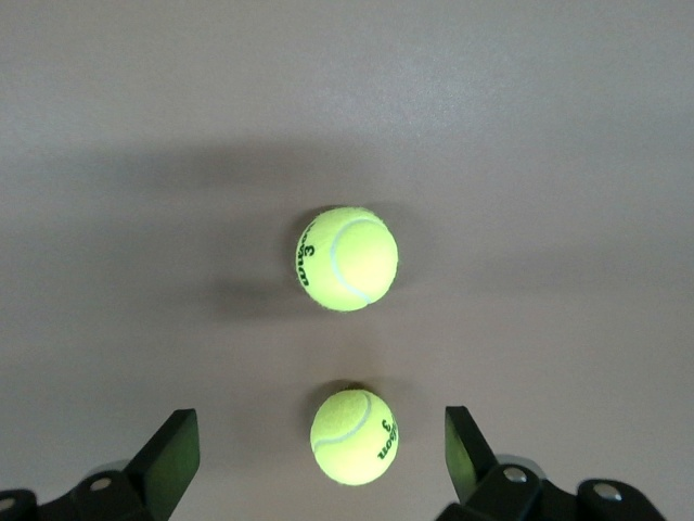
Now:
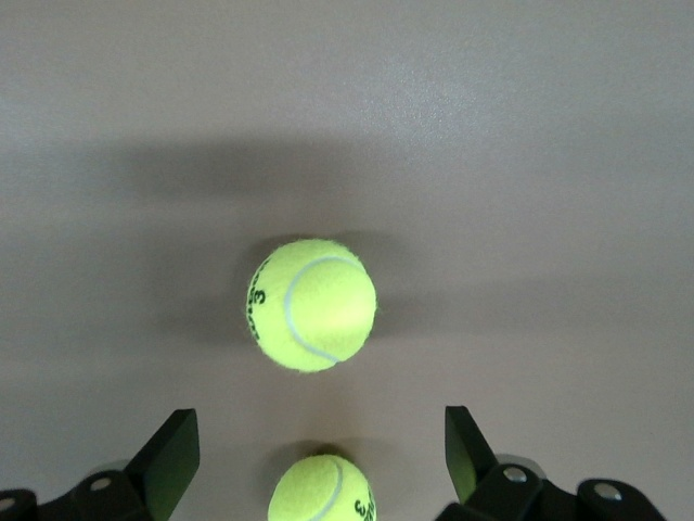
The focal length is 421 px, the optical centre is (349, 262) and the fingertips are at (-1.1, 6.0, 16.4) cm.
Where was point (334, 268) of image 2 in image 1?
[366, 227]
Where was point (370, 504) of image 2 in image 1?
[393, 424]
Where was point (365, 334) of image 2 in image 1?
[390, 281]
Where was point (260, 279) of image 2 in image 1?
[309, 237]
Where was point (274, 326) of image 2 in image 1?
[322, 272]
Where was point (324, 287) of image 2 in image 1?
[360, 241]
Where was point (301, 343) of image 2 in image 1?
[343, 285]
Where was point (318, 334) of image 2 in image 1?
[355, 279]
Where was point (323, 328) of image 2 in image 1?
[359, 274]
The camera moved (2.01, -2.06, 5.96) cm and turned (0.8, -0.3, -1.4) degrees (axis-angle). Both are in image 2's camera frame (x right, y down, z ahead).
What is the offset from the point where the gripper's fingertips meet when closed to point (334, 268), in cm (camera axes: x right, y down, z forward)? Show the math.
Match in image 1: (366, 227)
Lens distortion: small
Corrected for the turn = (366, 227) rotated by (-0.8, 0.3, 1.4) degrees = (369, 233)
Shift in x = 369 - 334 = 35 px
Pixels from centre = 369 - 349 = 20 px
Depth = (focal length × move right - pixels from centre × move ahead) / shift = (421 × 2.01 - 20 × 5.96) / 35 = (846.21 - 119.2) / 35 = 727.01 / 35 = 20.8 cm
Right of the camera = (x - centre x) × depth / focal length = (334 - 349) × 20.8 / 421 = -0.7 cm
Down from the camera = (y - centre y) × depth / focal length = (268 - 262) × 20.8 / 421 = 0.3 cm
From the fingertips = (right, down, depth) - fingertips = (-0.7, 0.3, 20.8) - (-1.1, 6.0, 16.4) = (0.4, -5.7, 4.4) cm
Is that point where the fingertips would close? no
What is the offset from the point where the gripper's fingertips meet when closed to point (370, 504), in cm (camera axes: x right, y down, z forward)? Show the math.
Match in image 1: (393, 424)
Lens distortion: small
Corrected for the turn = (393, 424) rotated by (-0.8, 0.3, 1.4) degrees = (391, 432)
Shift in y = 432 - 504 = -72 px
Pixels from centre = 432 - 262 = 170 px
Depth = (focal length × move down - pixels from centre × move ahead) / shift = (421 × (-2.06) - 170 × 5.96) / (-72) = (-867.26 - 1013.2) / (-72) = -1880.46 / (-72) = 26.1 cm
Right of the camera = (x - centre x) × depth / focal length = (370 - 349) × 26.1 / 421 = 1.3 cm
Down from the camera = (y - centre y) × depth / focal length = (504 - 262) × 26.1 / 421 = 15.0 cm
From the fingertips = (right, down, depth) - fingertips = (1.3, 15.0, 26.1) - (-1.1, 6.0, 16.4) = (2.4, 9.0, 9.7) cm
Is that point where the fingertips would close? no
